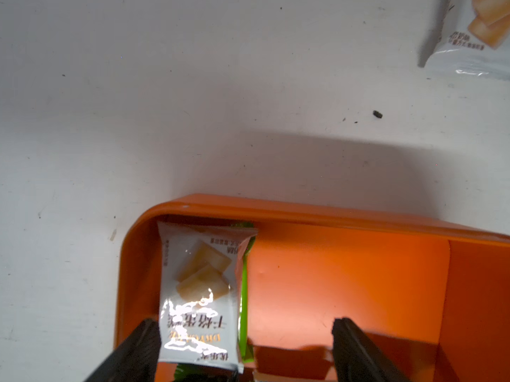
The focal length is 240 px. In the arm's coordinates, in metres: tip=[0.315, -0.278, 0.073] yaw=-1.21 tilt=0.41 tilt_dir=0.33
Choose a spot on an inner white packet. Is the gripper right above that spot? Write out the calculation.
Inner white packet: pixel (198, 290)
Spot straight below the gripper: (246, 278)
Offset right in the picture ~ -0.025 m
Offset up in the picture ~ 0.001 m
Picture right, in the arm's axes = (cos(yaw), sin(yaw)) = (cos(-1.21), sin(-1.21)) = (0.353, -0.936)
Picture up, in the arm's axes = (-sin(yaw), cos(yaw)) = (0.936, 0.353)
Move = offset right * picture right + offset up * picture up = -0.025 * (0.353, -0.936) + 0.001 * (0.936, 0.353) = (-0.008, 0.024) m
Target = tip + move = (0.315, -0.278) + (-0.008, 0.024) = (0.307, -0.254) m
Distance to move = sqrt((-0.008)**2 + 0.024**2) = 0.025 m
Lined up (within 0.02 m)? 0.025 >= 0.02, so no
